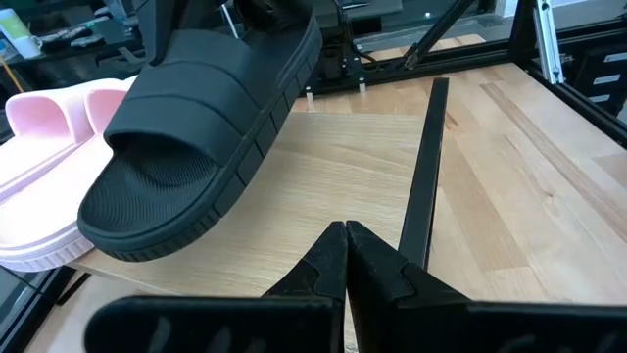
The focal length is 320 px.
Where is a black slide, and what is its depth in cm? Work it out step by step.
Position in the image: (201, 114)
Edges: (132, 88), (258, 164)
Span in the image = sqrt((258 - 132)^2 + (164 - 88)^2) = 147 px
Actual span: about 8.5 cm
Distance from the camera = focal length * actual span / span in the image = 320 * 8.5 / 147 = 18.5 cm
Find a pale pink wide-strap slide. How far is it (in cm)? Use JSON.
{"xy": [46, 116], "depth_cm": 28.8}
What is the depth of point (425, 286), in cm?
6.2
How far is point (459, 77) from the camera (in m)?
0.61
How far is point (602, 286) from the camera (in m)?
0.28
